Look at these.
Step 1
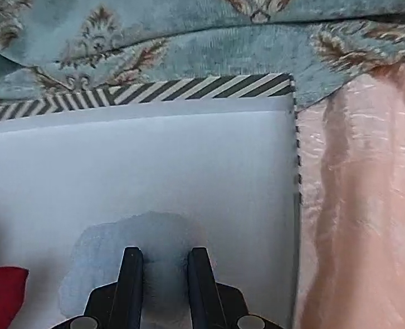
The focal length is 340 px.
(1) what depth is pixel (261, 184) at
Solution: 223 mm
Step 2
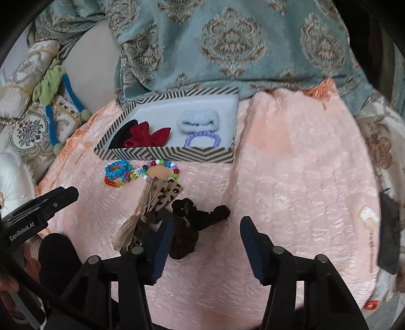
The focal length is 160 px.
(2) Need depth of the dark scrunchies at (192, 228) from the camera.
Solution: 166 mm
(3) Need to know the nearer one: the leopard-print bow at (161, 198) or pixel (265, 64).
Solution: the leopard-print bow at (161, 198)
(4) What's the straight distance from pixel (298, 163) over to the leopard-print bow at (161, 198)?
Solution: 216 mm
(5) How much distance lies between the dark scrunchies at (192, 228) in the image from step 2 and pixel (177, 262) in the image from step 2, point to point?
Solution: 49 mm
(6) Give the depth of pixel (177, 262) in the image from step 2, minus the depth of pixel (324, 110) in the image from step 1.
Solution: -87 mm
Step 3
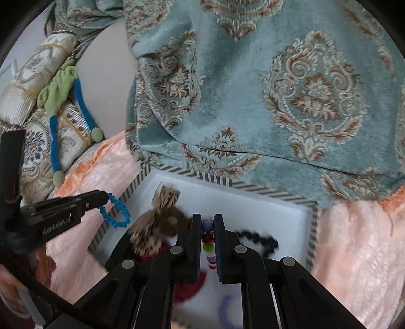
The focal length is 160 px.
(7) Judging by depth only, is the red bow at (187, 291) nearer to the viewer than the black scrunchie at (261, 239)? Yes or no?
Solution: yes
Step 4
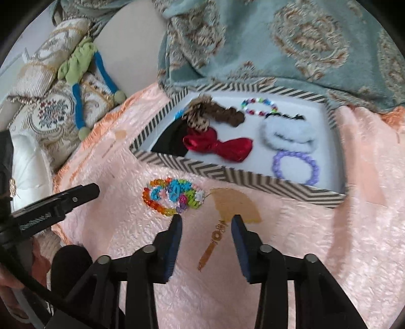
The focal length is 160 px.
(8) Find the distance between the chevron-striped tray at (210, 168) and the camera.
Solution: 188 mm
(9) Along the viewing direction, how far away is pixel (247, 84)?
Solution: 278 mm
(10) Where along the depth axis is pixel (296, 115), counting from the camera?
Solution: 238 mm
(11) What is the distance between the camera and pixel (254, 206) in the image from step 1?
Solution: 214 mm
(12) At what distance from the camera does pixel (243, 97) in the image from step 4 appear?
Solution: 306 mm
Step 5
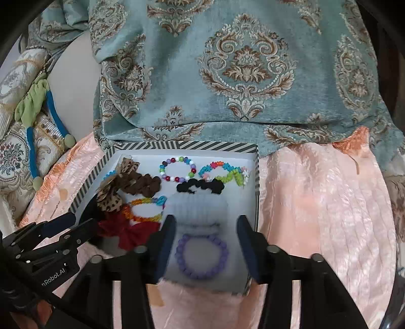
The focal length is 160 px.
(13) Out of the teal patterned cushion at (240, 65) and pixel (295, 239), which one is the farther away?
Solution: the teal patterned cushion at (240, 65)
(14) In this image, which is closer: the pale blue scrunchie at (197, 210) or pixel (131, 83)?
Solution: the pale blue scrunchie at (197, 210)
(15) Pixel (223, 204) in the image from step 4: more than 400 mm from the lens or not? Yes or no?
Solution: no
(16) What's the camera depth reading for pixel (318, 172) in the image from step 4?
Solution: 166 mm
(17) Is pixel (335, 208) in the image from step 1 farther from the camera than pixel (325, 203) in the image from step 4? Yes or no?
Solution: yes
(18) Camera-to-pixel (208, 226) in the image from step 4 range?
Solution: 173 mm
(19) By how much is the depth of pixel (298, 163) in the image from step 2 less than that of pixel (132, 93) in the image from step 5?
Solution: 140 mm
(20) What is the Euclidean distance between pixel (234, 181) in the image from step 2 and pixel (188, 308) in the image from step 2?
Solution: 169 mm
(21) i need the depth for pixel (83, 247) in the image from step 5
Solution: 200 mm
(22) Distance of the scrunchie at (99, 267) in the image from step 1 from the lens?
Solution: 117 mm
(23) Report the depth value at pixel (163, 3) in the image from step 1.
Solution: 302 mm
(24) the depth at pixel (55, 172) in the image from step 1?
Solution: 275 mm
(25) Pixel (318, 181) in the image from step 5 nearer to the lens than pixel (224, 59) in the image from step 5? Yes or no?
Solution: yes
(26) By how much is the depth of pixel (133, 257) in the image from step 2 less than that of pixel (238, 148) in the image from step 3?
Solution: 239 mm
